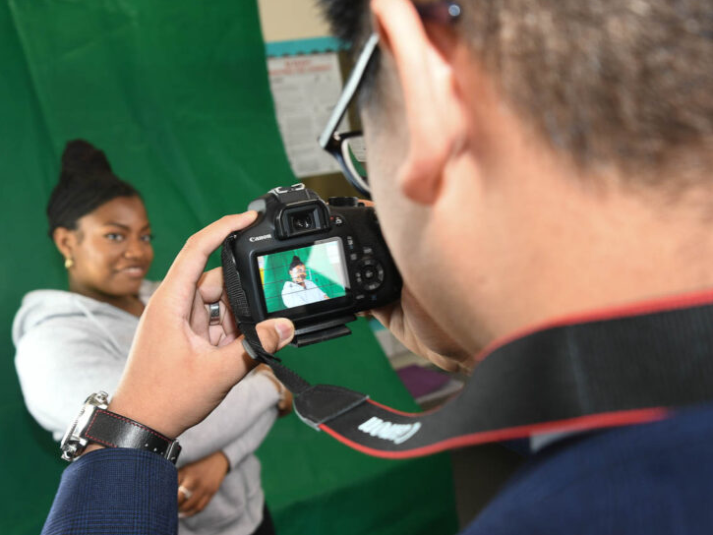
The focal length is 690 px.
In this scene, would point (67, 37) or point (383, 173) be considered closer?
point (383, 173)

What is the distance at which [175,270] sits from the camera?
658 mm

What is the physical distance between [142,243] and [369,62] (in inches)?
42.5

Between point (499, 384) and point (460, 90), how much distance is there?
0.15 metres

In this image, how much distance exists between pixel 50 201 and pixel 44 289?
0.19 m

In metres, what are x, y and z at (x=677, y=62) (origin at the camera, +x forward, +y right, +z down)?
(0.30, 0.14, -0.09)

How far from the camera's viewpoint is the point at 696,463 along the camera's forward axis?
28 cm

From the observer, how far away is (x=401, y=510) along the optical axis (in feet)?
5.53

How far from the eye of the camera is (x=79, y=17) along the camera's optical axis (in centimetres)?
159

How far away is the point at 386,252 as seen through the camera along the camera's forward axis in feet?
2.46

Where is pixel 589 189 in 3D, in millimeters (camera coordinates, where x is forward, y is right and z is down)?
(318, 107, -36)

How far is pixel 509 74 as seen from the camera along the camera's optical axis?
328mm

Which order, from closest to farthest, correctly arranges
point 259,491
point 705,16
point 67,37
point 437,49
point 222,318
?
point 705,16
point 437,49
point 222,318
point 259,491
point 67,37

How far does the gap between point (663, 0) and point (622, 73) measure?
33mm

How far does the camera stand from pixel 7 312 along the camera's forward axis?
1.45 m

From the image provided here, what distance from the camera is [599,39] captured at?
305mm

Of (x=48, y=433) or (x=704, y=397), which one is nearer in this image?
(x=704, y=397)

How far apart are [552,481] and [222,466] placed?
0.98 meters

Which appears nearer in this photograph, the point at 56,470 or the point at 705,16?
the point at 705,16

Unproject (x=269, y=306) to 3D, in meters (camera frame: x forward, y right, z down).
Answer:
(0.68, -0.09, 0.04)

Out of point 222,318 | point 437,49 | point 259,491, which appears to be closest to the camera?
point 437,49

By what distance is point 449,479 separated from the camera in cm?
175

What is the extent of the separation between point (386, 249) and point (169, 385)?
268mm
